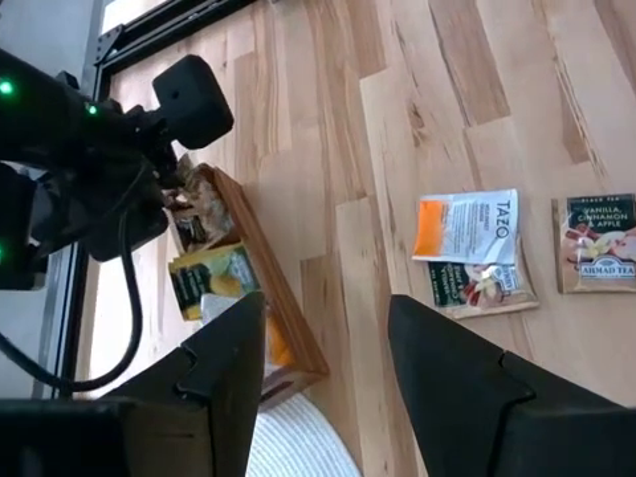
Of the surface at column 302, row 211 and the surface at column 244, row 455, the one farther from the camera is the surface at column 302, row 211.
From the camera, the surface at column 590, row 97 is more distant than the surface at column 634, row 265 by 2.2 inches.
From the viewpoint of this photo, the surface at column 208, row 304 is 13.7 inches away.
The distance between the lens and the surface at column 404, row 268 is 15.4 inches.
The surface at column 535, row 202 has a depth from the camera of 14.3 inches.
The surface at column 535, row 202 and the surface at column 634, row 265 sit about 3.2 inches from each other.
